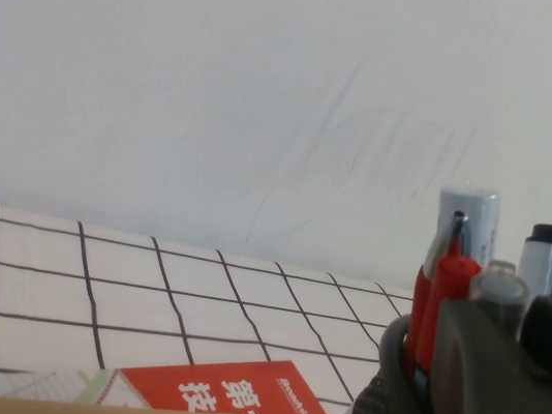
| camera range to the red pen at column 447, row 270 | 13.2 cm |
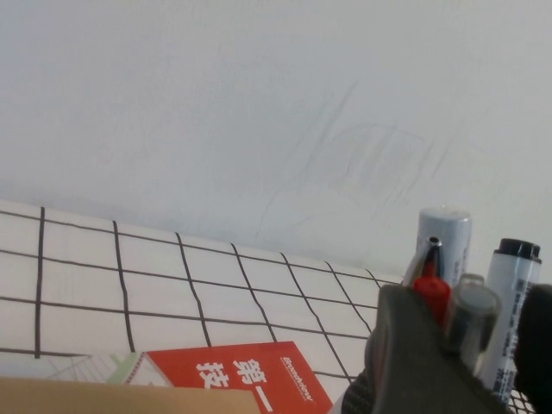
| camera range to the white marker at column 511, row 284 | 17.1 cm |
